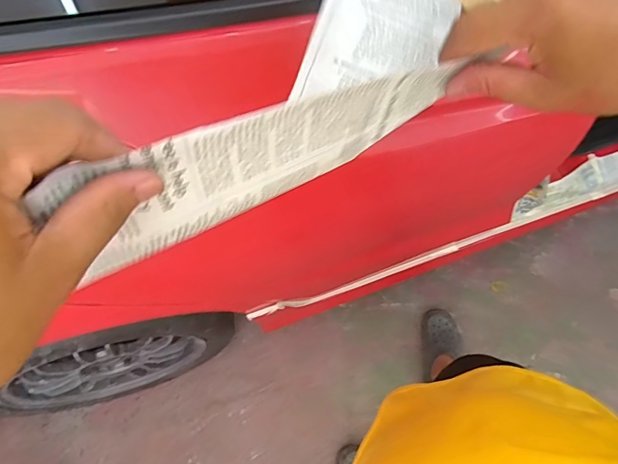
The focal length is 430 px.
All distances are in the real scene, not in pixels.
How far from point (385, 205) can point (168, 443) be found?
935 mm

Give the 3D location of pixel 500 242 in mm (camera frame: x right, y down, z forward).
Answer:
(647, 35, 1408)

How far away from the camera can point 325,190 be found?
1.102 m

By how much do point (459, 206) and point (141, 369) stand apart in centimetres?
94.7

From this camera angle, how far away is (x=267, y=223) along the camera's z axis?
1.072 metres

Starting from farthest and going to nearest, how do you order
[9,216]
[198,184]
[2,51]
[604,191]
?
1. [604,191]
2. [2,51]
3. [198,184]
4. [9,216]

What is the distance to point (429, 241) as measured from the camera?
3.798ft

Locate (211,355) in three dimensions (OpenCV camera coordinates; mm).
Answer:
(-269, 345, 1238)

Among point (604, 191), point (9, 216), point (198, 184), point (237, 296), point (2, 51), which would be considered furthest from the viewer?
point (604, 191)

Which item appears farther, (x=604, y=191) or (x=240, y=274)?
(x=604, y=191)

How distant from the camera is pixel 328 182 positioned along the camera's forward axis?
43.31 inches

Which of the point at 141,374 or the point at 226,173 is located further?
the point at 141,374

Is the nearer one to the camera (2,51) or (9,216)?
(9,216)

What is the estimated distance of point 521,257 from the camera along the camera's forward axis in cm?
140.0

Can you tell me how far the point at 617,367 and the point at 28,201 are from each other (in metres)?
1.579

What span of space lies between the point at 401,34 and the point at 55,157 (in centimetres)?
24.6

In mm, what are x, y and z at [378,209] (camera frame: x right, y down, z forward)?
(187, -58, 1137)

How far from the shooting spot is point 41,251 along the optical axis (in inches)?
6.45

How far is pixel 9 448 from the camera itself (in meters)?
1.338

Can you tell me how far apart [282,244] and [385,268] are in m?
0.298

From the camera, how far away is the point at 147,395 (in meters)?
1.363

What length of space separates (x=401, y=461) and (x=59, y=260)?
0.993 ft

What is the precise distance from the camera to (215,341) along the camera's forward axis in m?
1.156
